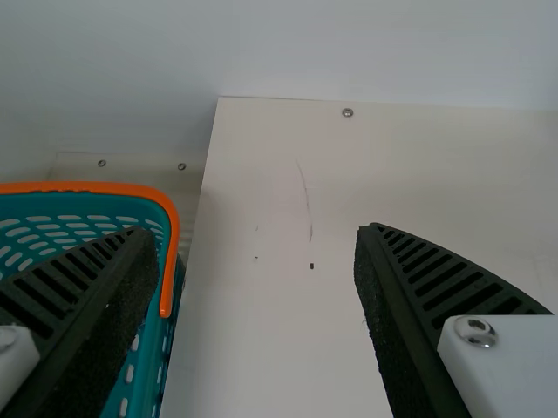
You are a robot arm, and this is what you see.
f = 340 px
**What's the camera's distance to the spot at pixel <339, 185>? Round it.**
About 39 cm

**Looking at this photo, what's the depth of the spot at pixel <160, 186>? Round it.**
About 55 cm

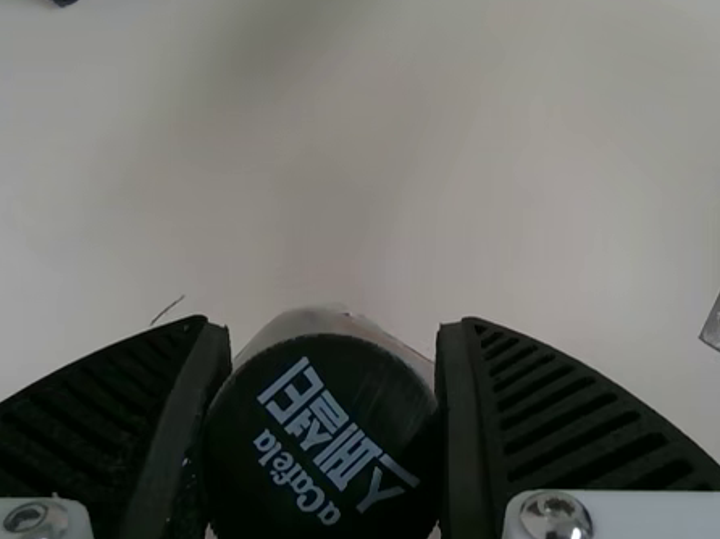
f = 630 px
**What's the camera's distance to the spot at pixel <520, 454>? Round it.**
About 8 cm

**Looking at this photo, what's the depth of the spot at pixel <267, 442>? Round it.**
About 10 cm

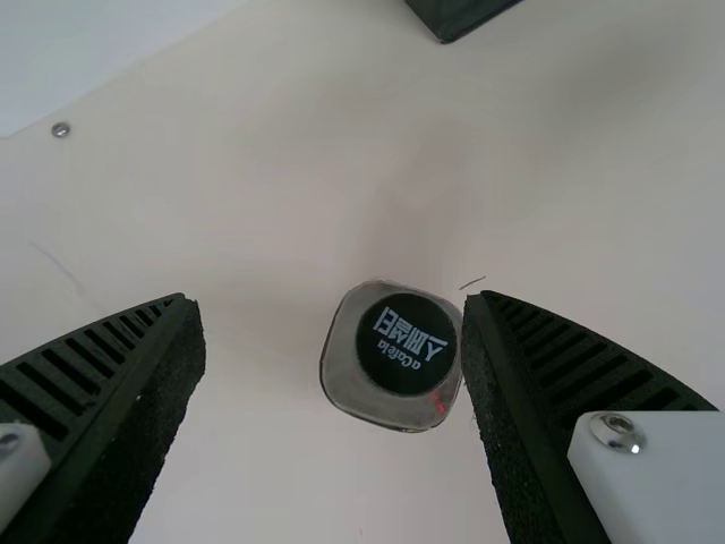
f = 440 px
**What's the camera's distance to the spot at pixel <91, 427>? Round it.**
About 7 cm

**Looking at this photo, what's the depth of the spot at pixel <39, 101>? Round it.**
About 35 cm

